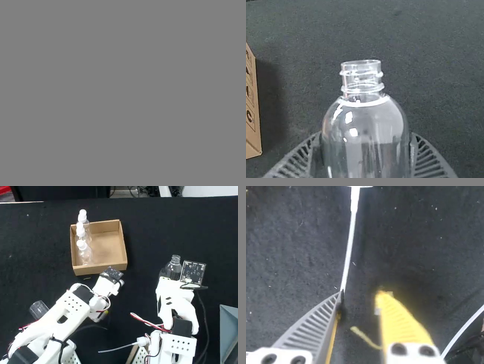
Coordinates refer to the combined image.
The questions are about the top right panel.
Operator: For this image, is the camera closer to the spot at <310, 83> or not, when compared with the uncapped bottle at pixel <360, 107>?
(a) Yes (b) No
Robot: b
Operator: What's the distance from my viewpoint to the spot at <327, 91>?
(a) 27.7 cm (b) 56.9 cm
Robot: a
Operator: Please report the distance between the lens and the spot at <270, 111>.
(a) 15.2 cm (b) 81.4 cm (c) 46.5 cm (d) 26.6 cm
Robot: d
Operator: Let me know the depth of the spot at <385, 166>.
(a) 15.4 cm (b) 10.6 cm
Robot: b
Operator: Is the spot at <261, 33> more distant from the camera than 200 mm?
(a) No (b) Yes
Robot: b
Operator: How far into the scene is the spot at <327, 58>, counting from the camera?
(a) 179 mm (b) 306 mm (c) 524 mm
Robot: b
